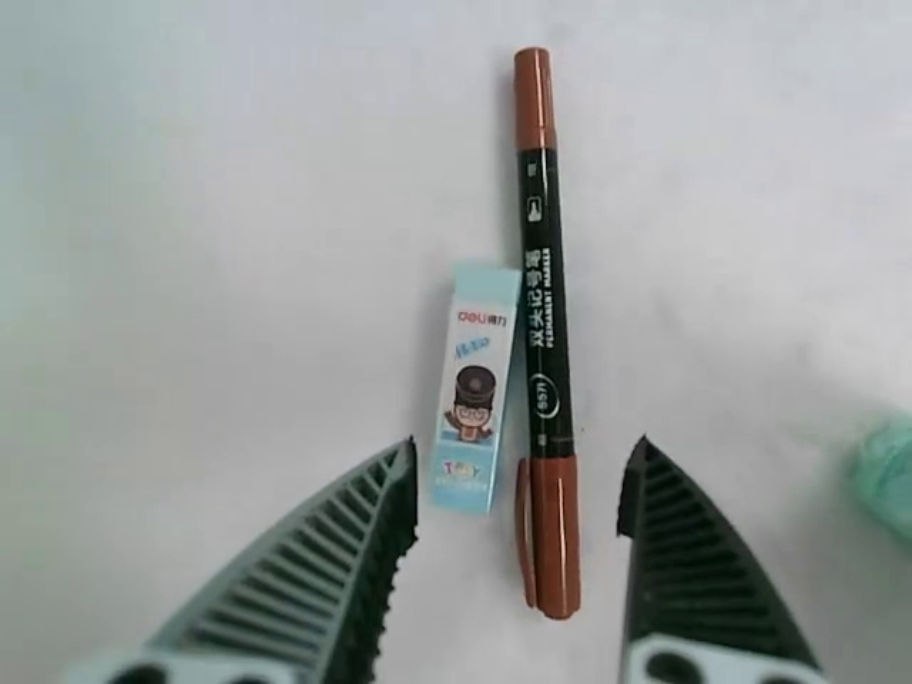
Input: Verify: width of the small light-blue box > 2 inches? Write 1 for yes and 0 for no.
Output: 0
Input: Depth estimate for the pen, please.
Output: 6 inches.
Input: Distance of the small light-blue box from the lens?
Output: 6 inches.
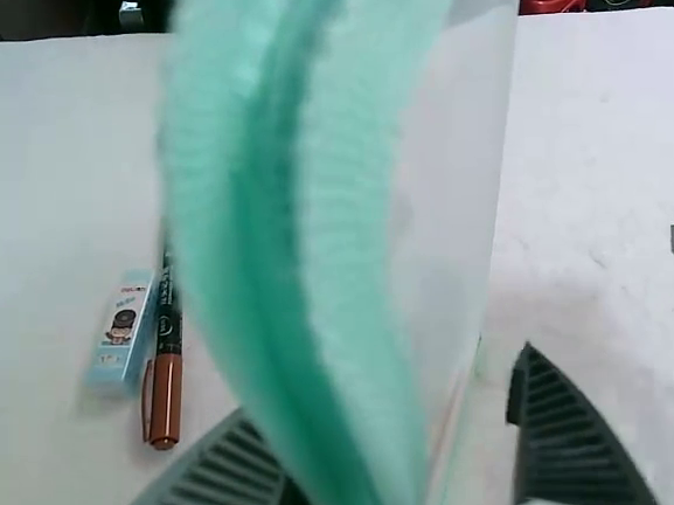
Input: Depth estimate for the small blue eraser, please.
Output: 10 inches.
Input: Distance of the brown pen from the lens?
Output: 9 inches.
